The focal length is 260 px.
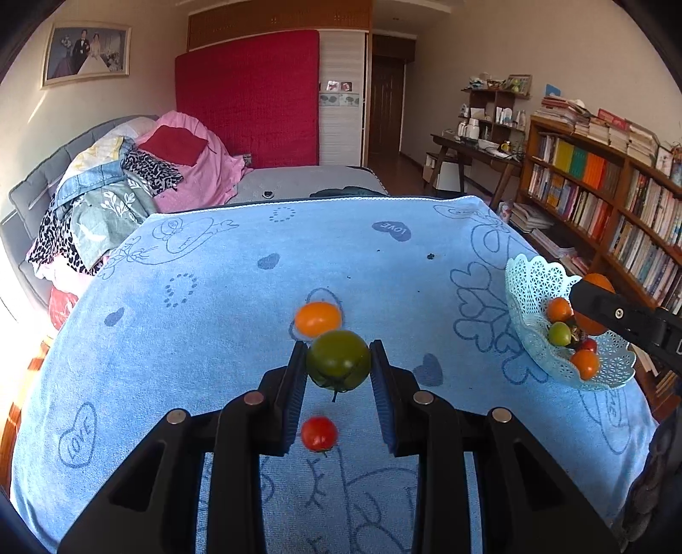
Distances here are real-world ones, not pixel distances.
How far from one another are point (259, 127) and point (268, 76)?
25.59 inches

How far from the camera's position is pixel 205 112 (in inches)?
92.71

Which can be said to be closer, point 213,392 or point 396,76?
point 213,392

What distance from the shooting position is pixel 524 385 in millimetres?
200

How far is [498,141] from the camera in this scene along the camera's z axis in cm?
172.2

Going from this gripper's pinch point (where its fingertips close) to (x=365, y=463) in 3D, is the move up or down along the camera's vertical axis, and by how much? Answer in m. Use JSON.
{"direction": "down", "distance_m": 0.102}

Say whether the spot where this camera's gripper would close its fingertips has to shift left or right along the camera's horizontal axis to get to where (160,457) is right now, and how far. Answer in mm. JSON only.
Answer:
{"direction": "left", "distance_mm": 50}

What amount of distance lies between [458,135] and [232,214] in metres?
2.22

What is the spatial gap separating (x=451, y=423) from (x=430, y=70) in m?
4.64

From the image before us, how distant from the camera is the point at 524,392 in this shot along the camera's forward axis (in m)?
0.20

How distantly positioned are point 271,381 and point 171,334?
22.0cm

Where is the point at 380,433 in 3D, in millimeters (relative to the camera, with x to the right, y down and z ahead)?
(33, 121, 182)

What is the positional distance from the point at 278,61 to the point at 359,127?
135.7 cm

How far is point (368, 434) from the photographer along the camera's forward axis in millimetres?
182

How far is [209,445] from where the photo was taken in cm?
6.4

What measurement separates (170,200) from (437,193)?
2.67 metres

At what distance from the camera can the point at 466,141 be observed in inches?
69.90

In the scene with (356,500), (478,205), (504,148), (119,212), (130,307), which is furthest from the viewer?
(504,148)

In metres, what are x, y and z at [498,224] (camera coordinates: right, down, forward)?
(0.349, -0.125, 0.488)

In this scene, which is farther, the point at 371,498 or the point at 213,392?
the point at 213,392

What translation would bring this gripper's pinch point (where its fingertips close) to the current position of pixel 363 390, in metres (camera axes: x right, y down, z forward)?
(0.022, 0.060, 0.083)

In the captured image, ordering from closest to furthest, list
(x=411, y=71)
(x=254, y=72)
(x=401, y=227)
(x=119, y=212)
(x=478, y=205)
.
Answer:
(x=401, y=227)
(x=478, y=205)
(x=119, y=212)
(x=254, y=72)
(x=411, y=71)

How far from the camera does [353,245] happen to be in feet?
1.30

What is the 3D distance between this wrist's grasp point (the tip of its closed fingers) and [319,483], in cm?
11.3

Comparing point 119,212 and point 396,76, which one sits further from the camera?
point 396,76

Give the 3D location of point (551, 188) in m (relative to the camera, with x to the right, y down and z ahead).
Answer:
(1.357, -0.592, 1.185)

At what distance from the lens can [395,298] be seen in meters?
0.31
